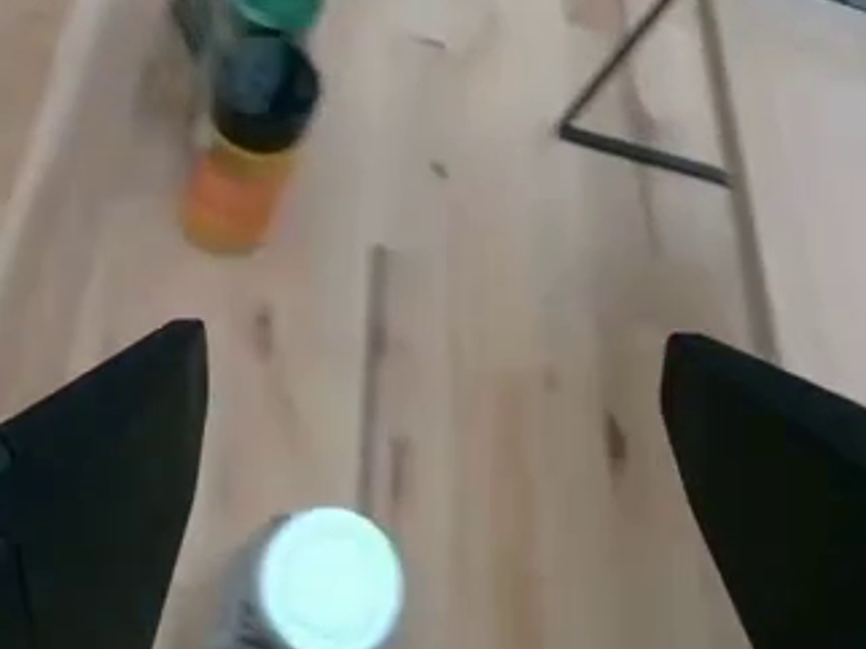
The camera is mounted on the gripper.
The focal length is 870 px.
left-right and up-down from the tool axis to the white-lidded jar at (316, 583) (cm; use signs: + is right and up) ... -2.4, -14.3
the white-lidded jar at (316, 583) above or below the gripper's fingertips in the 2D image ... below
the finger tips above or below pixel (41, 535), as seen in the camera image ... above
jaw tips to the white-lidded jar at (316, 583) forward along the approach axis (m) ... 0.114
